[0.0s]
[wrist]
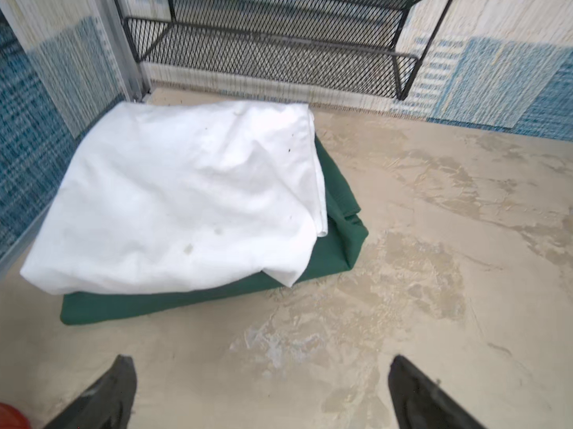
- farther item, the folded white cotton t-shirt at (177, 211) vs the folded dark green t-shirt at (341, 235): The folded dark green t-shirt
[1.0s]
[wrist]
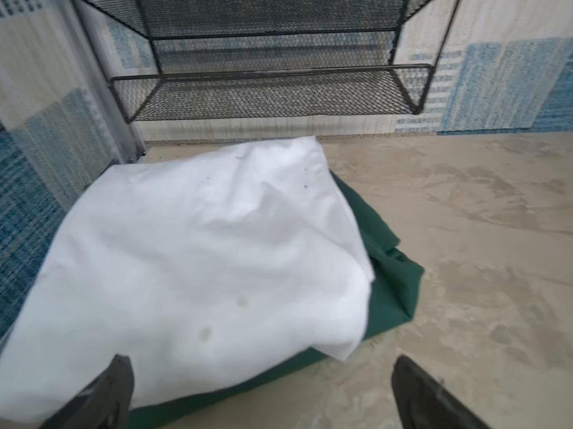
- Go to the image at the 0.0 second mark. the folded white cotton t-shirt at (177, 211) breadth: 22.6 cm
